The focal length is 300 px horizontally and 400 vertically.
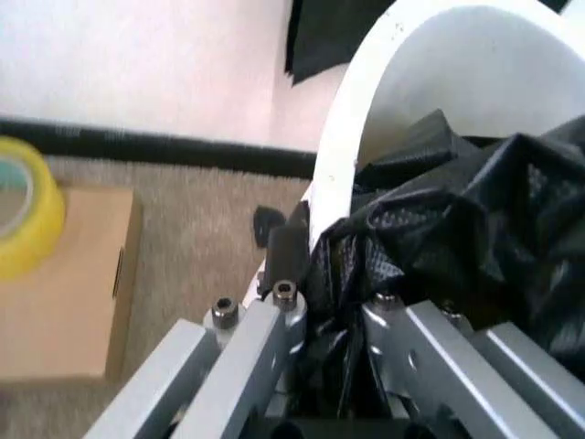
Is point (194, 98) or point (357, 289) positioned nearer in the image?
point (357, 289)

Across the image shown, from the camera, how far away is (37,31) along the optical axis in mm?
321

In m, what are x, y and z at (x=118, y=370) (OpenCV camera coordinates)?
(-0.213, 0.139, 0.363)

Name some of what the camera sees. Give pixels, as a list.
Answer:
- bag (439, 220)

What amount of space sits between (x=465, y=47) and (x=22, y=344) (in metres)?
0.422

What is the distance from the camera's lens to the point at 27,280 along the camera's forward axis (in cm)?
32.2

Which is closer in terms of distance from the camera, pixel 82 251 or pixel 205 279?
pixel 82 251

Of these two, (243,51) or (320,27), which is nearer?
(320,27)

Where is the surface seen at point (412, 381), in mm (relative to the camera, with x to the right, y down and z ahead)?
(32, 31, 77)

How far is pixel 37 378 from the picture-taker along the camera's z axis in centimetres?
29.5

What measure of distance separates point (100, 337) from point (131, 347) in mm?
62

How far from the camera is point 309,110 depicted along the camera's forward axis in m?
0.449

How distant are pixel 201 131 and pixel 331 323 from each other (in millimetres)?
410

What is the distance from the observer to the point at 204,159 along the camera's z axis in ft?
1.604

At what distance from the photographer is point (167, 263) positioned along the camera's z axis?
43.8 cm

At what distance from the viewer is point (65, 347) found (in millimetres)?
313

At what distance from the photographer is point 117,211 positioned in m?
0.392

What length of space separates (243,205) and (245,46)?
0.200m
